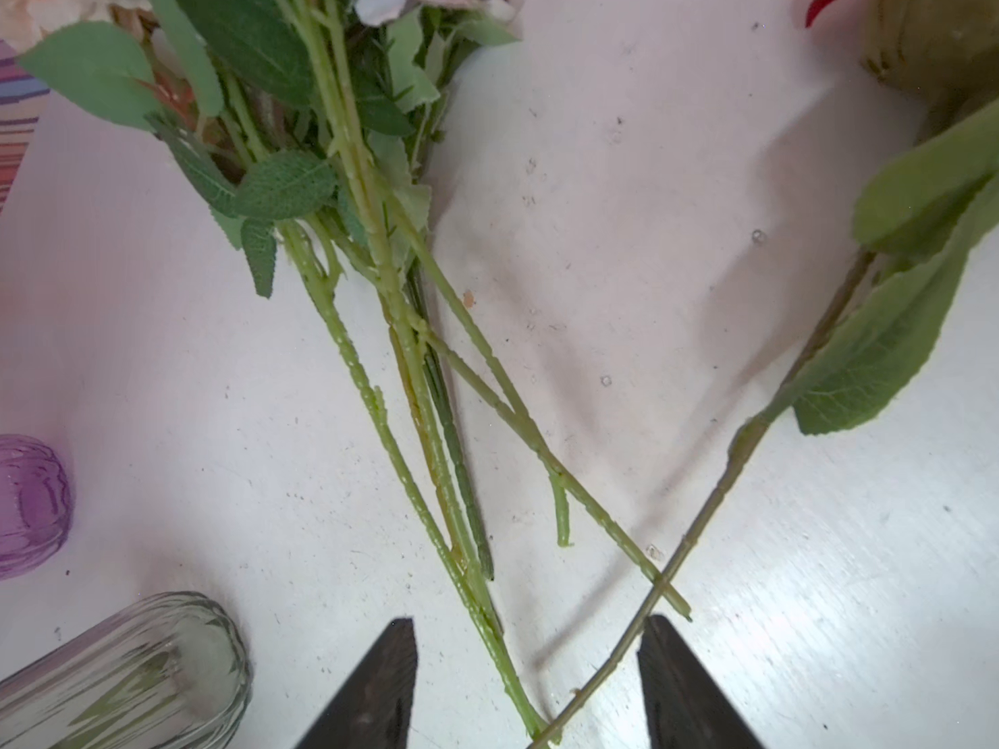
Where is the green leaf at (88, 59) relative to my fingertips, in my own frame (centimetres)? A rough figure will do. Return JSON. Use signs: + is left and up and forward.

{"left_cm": 16, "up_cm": 11, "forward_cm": 14}

